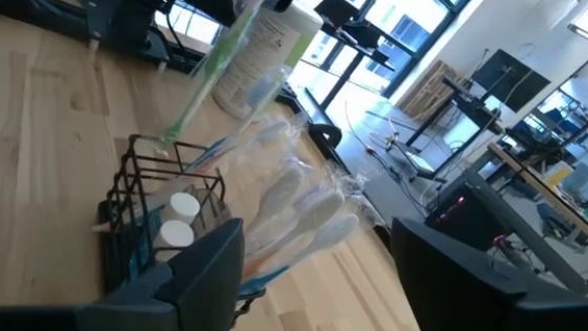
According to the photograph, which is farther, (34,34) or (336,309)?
(34,34)

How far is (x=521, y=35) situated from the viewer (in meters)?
4.48

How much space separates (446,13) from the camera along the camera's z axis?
4.49m

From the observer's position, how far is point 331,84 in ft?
12.12

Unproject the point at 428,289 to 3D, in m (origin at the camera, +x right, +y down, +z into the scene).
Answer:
(0.034, 0.031, 0.084)

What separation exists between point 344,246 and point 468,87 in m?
3.54

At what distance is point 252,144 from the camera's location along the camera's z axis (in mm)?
300

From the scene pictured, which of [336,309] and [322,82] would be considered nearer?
[336,309]

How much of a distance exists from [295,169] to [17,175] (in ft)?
0.92

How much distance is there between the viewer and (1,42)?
410 mm

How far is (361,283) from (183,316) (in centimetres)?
43.9

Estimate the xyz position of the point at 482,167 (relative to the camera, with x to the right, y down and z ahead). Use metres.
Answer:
(1.740, 0.015, 3.116)

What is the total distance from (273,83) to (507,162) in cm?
309.6

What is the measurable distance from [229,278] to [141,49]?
1.859ft

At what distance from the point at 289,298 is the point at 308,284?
39mm

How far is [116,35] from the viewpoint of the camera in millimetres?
533

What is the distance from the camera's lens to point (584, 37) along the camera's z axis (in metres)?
4.37

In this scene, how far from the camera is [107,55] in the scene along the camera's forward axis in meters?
0.52

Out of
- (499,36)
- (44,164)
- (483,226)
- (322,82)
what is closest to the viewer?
(44,164)

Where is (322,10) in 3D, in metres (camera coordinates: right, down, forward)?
(0.217, -1.192, 2.619)

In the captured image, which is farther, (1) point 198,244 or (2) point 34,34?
(2) point 34,34

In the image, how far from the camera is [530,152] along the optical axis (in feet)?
9.68

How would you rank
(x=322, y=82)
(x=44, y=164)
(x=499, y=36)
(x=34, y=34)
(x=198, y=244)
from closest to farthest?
1. (x=198, y=244)
2. (x=44, y=164)
3. (x=34, y=34)
4. (x=322, y=82)
5. (x=499, y=36)
